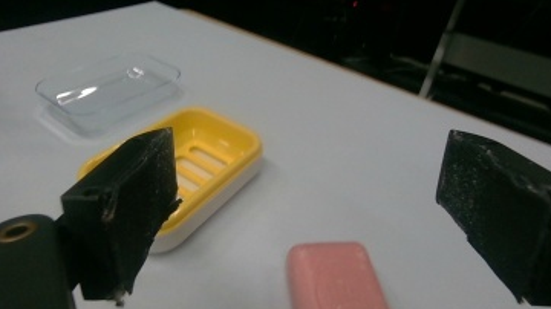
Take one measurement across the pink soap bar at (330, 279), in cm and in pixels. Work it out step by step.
Real span ~ 5.4 cm
Edge pixels: (288, 279), (377, 279)
Span in pixels = 377 - 288 = 89 px
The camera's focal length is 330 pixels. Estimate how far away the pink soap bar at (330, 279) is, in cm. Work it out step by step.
Depth = focal length * real span / span in pixels = 330 * 5.4 / 89 = 20.0 cm
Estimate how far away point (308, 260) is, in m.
0.208
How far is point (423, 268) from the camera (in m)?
0.244
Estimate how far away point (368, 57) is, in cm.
181.6
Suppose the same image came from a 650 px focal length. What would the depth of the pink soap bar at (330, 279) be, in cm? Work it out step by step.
Depth = focal length * real span / span in pixels = 650 * 5.4 / 89 = 39.4 cm
